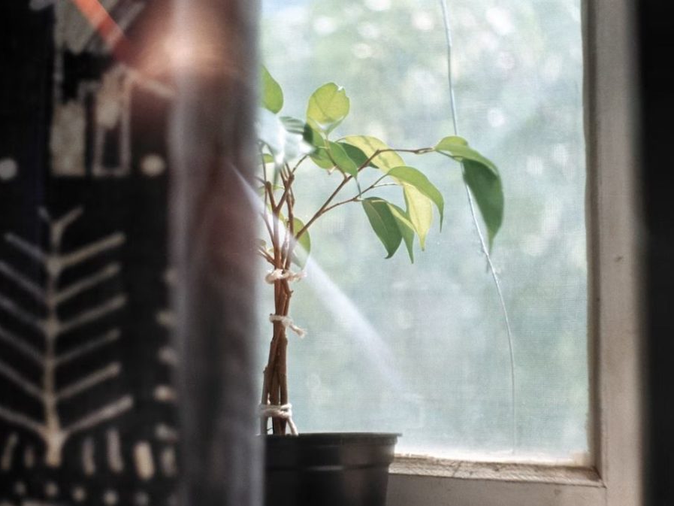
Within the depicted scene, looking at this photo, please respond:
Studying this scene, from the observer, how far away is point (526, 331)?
75 cm

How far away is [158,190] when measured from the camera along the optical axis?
1.24 feet

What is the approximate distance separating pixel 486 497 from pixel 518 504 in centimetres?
3

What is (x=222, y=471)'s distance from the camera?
1.22 feet

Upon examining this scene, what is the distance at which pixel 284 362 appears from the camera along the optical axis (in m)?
0.70

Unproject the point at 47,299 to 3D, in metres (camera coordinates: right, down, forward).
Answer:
(-0.14, 0.02, 0.38)

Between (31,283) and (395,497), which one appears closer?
(31,283)

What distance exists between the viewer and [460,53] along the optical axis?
2.59 feet

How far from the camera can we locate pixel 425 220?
28.3 inches

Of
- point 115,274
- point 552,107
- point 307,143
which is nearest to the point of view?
point 115,274

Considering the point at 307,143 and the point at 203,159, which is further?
the point at 307,143

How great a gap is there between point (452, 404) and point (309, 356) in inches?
6.3

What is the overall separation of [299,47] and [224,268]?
1.71 feet

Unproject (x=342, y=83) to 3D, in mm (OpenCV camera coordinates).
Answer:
(6, -181, 831)

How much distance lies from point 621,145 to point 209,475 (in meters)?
0.52

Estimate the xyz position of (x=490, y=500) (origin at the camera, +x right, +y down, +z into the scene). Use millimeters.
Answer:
(142, 229, 723)

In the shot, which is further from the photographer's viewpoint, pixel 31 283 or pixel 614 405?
pixel 614 405

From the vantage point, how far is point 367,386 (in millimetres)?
794

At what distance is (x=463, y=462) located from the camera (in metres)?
0.76

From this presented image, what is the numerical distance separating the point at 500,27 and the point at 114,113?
1.64ft

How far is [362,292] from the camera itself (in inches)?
31.6

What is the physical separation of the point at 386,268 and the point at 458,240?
8 cm

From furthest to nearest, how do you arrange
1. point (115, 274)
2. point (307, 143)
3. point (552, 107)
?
1. point (552, 107)
2. point (307, 143)
3. point (115, 274)
